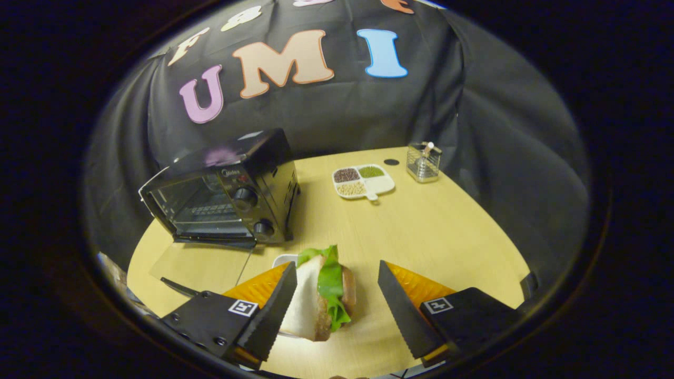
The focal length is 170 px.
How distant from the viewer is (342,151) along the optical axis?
26.92 inches

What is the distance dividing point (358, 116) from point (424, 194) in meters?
0.424

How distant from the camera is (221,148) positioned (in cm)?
26.9

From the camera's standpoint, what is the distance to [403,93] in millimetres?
528

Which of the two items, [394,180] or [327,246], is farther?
[394,180]

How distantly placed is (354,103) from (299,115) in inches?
8.42

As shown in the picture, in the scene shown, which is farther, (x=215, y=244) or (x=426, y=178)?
(x=426, y=178)

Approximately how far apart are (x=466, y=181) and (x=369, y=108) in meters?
0.574

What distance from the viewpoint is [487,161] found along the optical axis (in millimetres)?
520

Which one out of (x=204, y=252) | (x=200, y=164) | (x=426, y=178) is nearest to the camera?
(x=200, y=164)

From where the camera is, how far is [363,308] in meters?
0.189

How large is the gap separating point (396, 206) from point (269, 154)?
28.1cm

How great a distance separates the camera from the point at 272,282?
10.0cm

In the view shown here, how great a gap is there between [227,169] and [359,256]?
0.825 feet

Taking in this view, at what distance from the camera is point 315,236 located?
31.5 centimetres

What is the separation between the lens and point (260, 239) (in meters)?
0.273

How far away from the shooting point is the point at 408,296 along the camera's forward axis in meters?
0.080

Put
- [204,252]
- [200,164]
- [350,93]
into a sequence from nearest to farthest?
[200,164]
[204,252]
[350,93]

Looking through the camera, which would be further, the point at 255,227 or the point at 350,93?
the point at 350,93

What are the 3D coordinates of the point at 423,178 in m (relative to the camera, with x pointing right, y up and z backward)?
(0.216, 0.055, -0.414)

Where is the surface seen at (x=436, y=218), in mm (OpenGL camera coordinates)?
(196, -51, -315)

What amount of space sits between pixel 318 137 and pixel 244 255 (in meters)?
0.546

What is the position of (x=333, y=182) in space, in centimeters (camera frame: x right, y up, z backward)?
(-2.0, 4.3, -45.6)
